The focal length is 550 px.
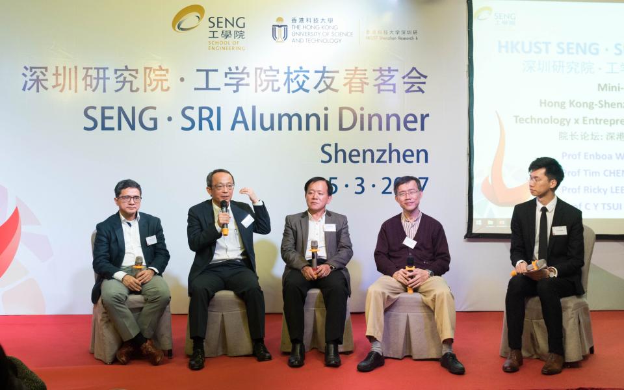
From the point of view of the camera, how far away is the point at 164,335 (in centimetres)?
370

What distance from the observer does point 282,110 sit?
500 cm

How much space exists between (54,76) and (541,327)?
14.7 ft

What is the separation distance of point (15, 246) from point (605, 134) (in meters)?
5.38

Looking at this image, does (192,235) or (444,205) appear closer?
(192,235)

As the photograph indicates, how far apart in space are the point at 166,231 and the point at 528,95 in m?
3.48

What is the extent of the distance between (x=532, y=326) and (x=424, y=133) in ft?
6.72

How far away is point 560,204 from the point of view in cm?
369

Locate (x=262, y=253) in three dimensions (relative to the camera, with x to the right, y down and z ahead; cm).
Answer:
(-44, 53, 501)

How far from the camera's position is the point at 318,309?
3.80m

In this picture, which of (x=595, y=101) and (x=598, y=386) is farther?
(x=595, y=101)

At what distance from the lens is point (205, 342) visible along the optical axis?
369 cm

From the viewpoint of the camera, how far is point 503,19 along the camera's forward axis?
16.3 ft

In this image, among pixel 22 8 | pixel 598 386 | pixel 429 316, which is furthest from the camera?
pixel 22 8

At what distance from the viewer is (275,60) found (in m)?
5.00

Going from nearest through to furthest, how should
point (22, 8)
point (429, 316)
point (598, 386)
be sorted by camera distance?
point (598, 386) < point (429, 316) < point (22, 8)

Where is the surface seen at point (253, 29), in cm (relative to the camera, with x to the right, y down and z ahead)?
(-52, -149, 499)

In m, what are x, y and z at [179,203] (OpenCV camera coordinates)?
(-1.20, 0.08, 4.97)

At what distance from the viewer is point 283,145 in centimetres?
499

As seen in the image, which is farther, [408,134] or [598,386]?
[408,134]

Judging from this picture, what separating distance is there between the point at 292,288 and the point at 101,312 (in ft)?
4.17

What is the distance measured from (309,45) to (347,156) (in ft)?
3.48

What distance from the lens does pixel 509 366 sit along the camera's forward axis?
3342 mm
